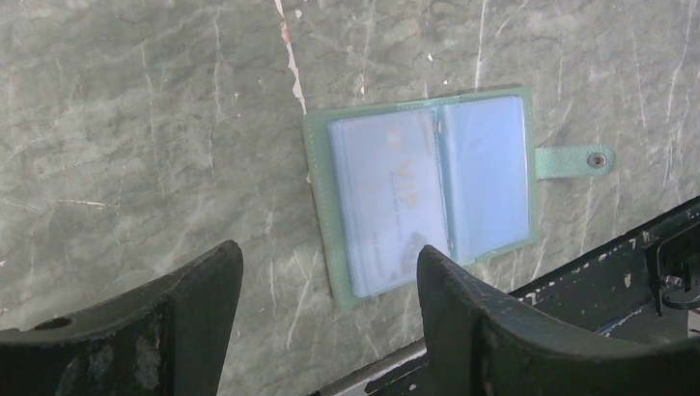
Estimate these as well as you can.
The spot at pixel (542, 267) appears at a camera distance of thirty centimetres.
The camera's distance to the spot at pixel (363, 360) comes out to twenty-four centimetres.
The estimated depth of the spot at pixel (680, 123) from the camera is thirty-seven centimetres.
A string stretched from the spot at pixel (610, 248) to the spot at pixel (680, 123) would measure fourteen centimetres.
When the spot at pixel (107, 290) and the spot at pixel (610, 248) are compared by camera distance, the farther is the spot at pixel (610, 248).
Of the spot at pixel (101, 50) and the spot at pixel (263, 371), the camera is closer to the spot at pixel (101, 50).
